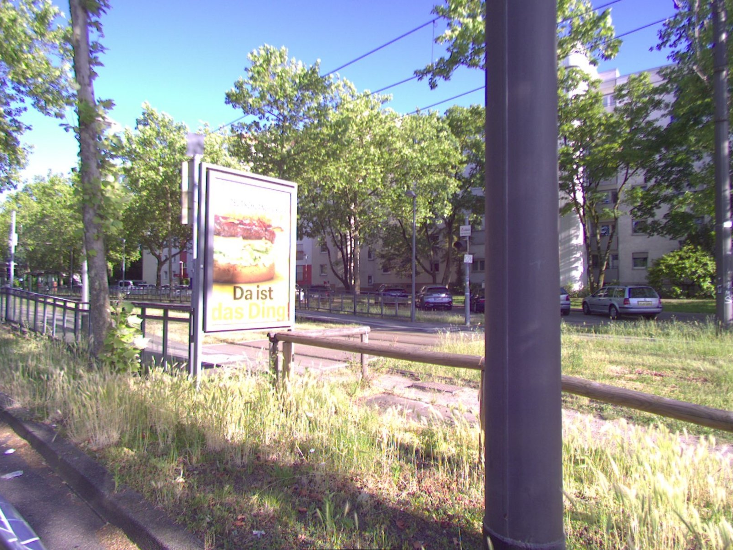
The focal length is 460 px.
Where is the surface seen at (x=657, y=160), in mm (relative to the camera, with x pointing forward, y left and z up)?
(27599, -17264, 6622)

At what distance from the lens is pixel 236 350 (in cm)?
944

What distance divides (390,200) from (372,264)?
22591mm

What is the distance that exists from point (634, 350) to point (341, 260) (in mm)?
42812

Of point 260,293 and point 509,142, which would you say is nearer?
point 509,142

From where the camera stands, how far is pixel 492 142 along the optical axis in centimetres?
214

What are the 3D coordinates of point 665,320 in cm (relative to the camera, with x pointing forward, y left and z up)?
(1959, -1257, -187)

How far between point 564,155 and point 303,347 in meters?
8.57

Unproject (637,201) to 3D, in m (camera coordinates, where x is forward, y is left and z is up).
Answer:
(32.45, -18.87, 4.95)

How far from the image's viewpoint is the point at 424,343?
1104 cm

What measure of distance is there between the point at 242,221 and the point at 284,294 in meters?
1.11

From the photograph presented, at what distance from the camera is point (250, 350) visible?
9507 mm

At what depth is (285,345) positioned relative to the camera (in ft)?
33.6

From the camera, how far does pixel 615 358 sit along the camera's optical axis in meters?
8.27

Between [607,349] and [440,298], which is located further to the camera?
[440,298]

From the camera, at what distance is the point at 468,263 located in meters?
47.0

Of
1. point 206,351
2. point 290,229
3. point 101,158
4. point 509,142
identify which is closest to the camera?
point 509,142

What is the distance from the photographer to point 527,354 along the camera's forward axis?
8.45 m

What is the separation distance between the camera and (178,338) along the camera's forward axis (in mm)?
10771

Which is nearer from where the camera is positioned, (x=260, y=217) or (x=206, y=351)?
(x=260, y=217)

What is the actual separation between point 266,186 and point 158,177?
3082 centimetres

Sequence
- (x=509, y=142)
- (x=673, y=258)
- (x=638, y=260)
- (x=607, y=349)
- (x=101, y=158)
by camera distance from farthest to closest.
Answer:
(x=638, y=260) > (x=673, y=258) > (x=607, y=349) > (x=101, y=158) > (x=509, y=142)

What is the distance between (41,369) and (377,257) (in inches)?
1700
